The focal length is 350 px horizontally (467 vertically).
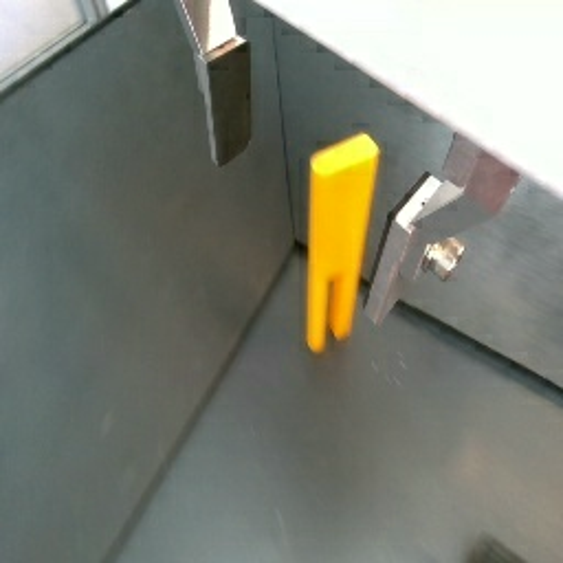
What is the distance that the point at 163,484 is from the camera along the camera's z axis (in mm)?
264

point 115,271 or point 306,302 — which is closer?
point 115,271

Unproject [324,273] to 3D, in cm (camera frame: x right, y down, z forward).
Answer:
(3.5, -0.5, 24.4)

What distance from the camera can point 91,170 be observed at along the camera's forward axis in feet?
0.803

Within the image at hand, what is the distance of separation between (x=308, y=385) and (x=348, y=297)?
0.067 meters

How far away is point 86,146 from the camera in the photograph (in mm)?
244

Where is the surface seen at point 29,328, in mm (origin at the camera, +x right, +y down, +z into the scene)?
(-156, 22, 217)

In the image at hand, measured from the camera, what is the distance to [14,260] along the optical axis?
21.5 cm

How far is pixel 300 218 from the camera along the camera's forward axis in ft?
1.158

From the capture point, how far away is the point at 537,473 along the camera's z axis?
0.828ft

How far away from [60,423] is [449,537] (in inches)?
10.65

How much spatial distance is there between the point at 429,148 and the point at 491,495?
0.212 m

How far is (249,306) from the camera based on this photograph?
1.042 feet

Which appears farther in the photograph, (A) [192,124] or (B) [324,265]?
(A) [192,124]

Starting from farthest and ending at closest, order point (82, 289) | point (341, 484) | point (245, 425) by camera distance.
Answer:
1. point (245, 425)
2. point (341, 484)
3. point (82, 289)

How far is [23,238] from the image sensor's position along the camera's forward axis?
21.8cm

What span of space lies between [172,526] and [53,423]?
9.9 centimetres

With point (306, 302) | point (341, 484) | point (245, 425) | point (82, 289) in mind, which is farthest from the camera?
point (306, 302)

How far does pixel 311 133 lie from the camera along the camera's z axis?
34.3cm

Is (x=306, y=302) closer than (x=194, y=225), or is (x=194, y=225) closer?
(x=194, y=225)

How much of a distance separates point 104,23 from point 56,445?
0.775 feet

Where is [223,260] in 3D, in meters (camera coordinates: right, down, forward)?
(-0.046, -0.015, 0.304)

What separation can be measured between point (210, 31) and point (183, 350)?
19.0 centimetres
